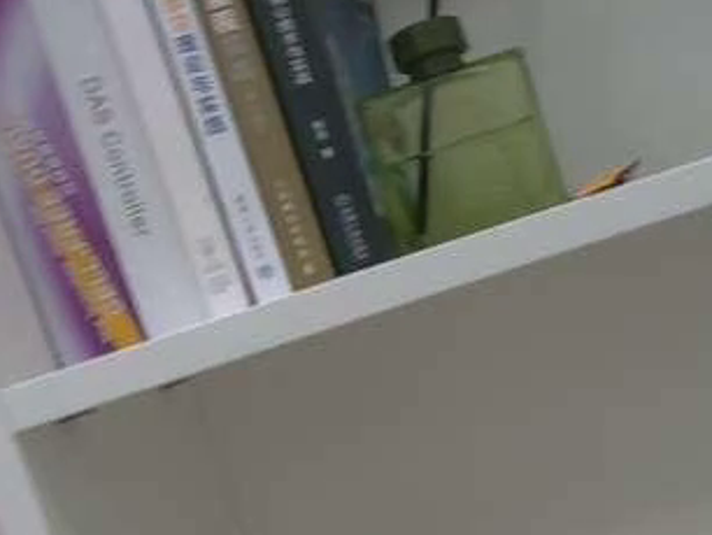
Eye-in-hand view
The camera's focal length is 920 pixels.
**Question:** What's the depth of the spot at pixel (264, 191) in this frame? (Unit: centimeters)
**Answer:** Roughly 42.0 cm from the viewpoint.

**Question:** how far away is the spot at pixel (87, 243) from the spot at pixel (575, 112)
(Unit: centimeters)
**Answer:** Somewhere around 31.6 cm.

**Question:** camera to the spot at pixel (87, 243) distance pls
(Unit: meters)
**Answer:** That's 0.436 m.

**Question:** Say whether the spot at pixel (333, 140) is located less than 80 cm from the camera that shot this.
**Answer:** yes

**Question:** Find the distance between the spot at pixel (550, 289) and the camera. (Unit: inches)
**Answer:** About 23.1 in.

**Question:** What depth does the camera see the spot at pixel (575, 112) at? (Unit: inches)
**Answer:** About 23.2 in from the camera.

